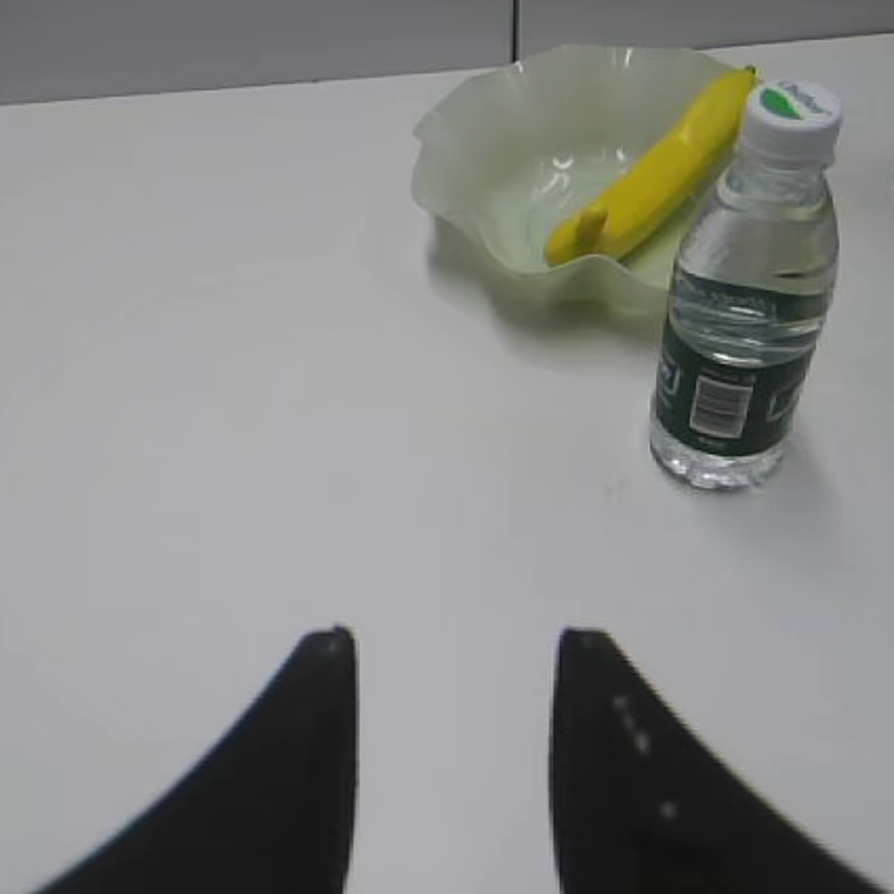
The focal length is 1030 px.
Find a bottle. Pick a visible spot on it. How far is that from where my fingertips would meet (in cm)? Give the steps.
Where the fingertips would meet: pixel (449, 696), depth: about 12.0 cm
Bottle: pixel (754, 276), depth: about 36.5 cm
Forward = object depth - fingertip depth = 36.5 - 12.0 = 24.5 cm
Right of the fingertips: about 11.2 cm
Down from the fingertips: about -8.4 cm
Total distance = sqrt(forward^2 + right^2 + down^2) = sqrt(24.5^2 + 11.2^2 + (-8.4)^2) = 28.2 cm
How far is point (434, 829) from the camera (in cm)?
35.2
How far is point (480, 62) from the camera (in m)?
0.70
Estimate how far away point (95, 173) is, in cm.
63.7
